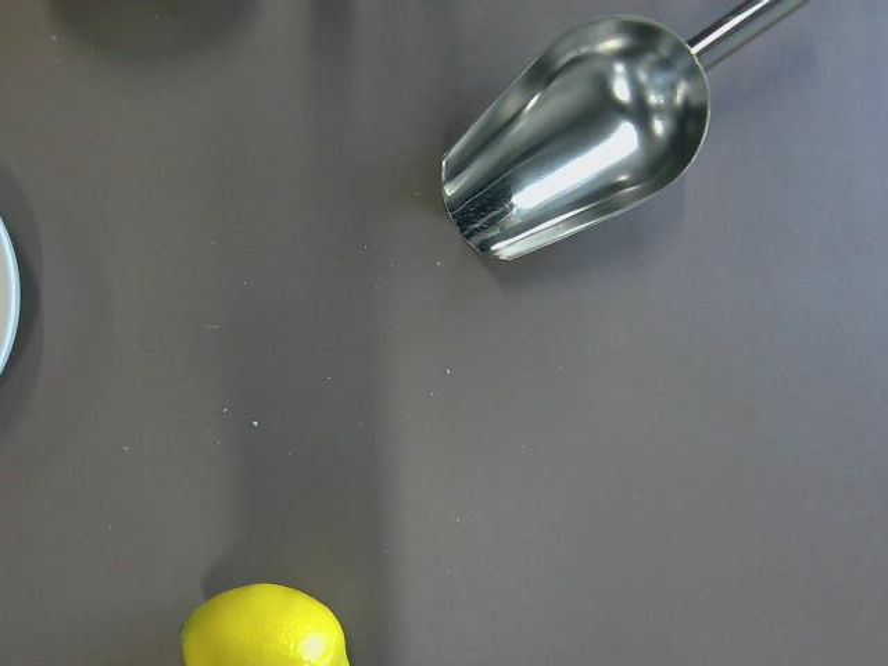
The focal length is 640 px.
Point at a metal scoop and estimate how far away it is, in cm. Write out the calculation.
Position in the image: (583, 131)
Opposite edges: (555, 41), (684, 169)
Span in pixels = √((684 − 555)² + (169 − 41)²) = 182 px
Actual span ≈ 9.5 cm
Distance = focal length × actual span / span in pixels = 640 × 9.5 / 182 = 33.4 cm
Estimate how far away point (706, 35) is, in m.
0.325
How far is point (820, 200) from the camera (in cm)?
36.6
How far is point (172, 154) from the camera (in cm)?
38.3
